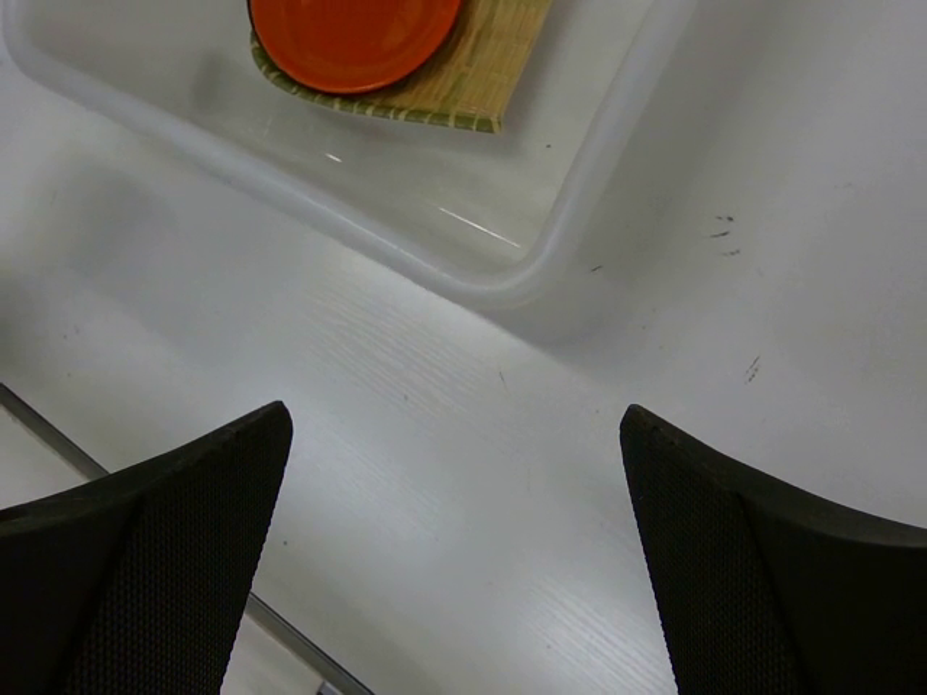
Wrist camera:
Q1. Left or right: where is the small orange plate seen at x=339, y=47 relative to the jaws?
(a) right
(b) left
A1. b

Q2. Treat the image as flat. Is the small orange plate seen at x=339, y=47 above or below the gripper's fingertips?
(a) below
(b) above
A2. b

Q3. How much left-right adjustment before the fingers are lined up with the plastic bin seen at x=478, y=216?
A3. 0.006 m to the right.

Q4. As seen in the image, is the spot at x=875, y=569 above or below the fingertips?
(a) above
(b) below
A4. b

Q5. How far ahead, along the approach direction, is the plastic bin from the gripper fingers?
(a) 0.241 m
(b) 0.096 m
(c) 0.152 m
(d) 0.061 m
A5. a

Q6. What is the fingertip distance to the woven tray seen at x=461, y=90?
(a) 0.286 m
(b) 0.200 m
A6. a

